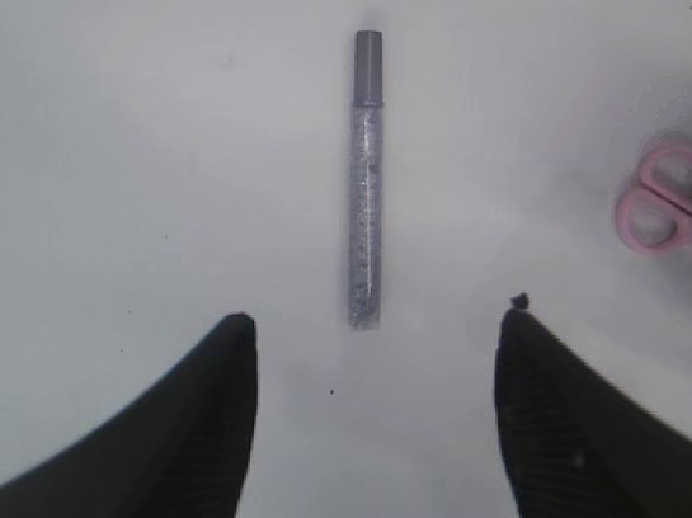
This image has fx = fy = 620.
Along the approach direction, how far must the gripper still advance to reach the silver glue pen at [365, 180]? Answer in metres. I'd say 0.150m.
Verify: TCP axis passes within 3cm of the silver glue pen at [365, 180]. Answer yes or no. yes
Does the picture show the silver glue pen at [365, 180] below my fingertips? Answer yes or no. No.
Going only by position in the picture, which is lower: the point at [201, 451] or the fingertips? The point at [201, 451] is lower in the picture.
